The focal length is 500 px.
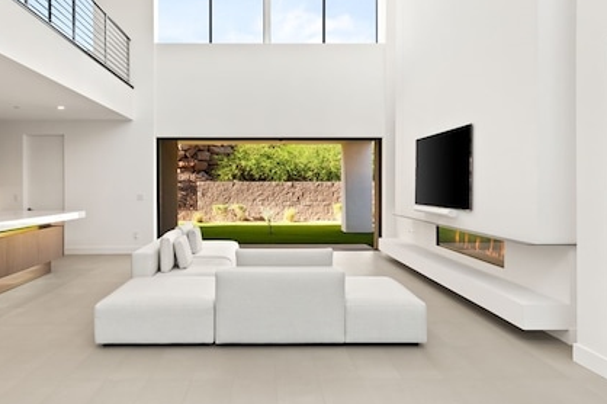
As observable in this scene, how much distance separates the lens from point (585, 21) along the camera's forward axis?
410cm

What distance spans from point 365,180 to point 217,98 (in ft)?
19.9

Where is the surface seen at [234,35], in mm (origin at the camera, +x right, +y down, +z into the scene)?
(-1506, -3602, 10677)

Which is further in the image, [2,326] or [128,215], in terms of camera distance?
[128,215]

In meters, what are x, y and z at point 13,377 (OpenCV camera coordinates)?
(-2.17, 1.31, 3.64)

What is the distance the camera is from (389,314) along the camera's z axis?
4.53m

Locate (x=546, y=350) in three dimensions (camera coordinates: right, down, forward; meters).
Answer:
(2.07, 1.27, 4.55)

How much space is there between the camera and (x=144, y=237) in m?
10.3

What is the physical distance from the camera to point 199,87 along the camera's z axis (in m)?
10.3

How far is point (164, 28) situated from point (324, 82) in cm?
365

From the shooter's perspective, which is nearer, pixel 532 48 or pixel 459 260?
pixel 532 48

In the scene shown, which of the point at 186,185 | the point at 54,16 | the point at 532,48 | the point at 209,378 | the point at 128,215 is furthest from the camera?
the point at 186,185

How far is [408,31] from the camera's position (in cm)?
810

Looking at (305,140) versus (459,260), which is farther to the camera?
(305,140)

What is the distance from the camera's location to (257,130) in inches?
410

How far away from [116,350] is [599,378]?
3786mm

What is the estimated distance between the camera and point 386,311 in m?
4.53

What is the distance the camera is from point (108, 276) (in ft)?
25.3

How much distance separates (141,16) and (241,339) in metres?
8.10

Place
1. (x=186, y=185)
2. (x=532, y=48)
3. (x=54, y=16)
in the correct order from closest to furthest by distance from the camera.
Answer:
(x=532, y=48)
(x=54, y=16)
(x=186, y=185)

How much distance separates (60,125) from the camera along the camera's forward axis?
33.2 feet

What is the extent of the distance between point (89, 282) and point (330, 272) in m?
4.42

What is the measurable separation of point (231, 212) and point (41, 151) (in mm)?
7891
